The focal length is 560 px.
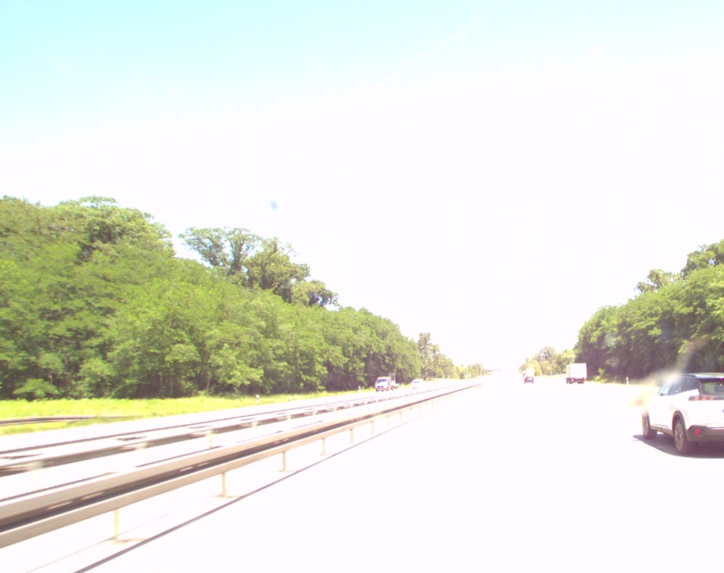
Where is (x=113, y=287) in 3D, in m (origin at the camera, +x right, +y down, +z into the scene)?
(-27.34, 0.91, 75.23)

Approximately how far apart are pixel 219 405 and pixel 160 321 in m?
13.6

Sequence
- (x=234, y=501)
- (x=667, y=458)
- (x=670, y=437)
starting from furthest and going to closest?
(x=670, y=437) → (x=667, y=458) → (x=234, y=501)

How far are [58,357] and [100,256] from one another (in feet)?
54.2

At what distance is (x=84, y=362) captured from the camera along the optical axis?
225 ft

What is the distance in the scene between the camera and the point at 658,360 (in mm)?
65789

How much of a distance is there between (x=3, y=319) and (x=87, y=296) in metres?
10.2

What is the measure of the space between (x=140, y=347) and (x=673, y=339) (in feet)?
192

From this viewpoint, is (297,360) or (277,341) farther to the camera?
(297,360)

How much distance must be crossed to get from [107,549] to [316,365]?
7587cm

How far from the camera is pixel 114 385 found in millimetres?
77450

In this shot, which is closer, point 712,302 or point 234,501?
point 234,501

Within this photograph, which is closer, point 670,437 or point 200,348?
point 670,437

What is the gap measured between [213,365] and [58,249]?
21.6 m

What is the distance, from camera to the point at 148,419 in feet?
131

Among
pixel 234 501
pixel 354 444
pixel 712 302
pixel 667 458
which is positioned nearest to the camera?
pixel 234 501

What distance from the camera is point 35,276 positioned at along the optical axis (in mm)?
72853

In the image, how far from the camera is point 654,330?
6228cm

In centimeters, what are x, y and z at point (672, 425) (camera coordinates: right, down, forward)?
(607, 265, 979)

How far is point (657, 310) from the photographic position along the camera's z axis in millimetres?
64357

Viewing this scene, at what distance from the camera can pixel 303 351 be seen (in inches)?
3097

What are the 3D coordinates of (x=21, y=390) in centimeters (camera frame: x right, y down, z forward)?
(-3421, 1156, 6878)

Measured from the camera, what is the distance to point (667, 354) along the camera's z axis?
6312 cm
